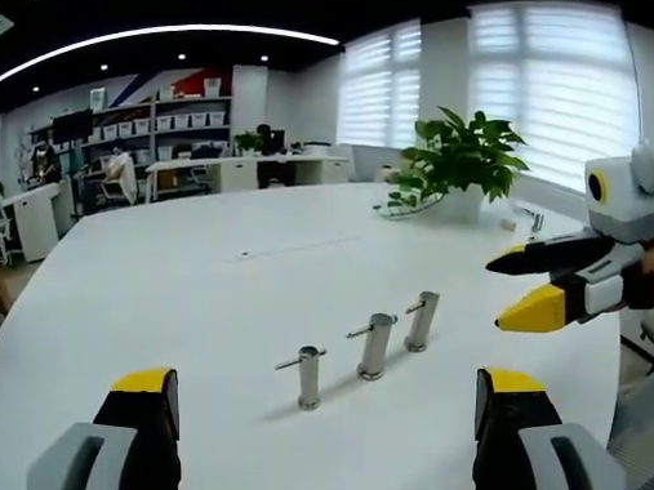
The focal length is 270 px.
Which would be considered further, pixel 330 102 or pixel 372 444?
pixel 330 102

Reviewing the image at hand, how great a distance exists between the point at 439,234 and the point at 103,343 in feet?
2.34

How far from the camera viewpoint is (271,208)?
31.39 inches

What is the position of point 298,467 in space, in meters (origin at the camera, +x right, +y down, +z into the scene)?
(-0.019, 0.157, 0.145)

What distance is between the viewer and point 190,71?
13.871ft

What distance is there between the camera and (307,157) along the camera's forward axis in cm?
349.5

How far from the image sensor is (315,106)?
5066 mm

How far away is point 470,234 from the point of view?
68.6 centimetres

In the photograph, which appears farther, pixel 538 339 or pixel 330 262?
pixel 330 262

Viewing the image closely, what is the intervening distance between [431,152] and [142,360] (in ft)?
2.75

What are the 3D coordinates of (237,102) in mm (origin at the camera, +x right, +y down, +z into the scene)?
(-1813, -2954, 4871)

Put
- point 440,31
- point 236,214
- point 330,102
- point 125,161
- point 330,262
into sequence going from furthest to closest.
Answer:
point 330,102 → point 125,161 → point 440,31 → point 236,214 → point 330,262

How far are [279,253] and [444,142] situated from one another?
629mm

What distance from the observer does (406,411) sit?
0.20 m

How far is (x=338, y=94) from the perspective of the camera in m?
4.37

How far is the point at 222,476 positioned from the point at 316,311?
229 mm

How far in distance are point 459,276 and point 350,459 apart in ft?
1.23

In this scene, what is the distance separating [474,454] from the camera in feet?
0.47

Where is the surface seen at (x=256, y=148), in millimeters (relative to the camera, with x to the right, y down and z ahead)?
(-954, -1309, 3459)

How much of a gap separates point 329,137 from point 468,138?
4366 millimetres

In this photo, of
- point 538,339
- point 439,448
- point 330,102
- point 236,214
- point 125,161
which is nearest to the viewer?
point 439,448

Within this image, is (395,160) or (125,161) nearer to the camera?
(395,160)

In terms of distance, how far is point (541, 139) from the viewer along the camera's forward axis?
170.6 centimetres
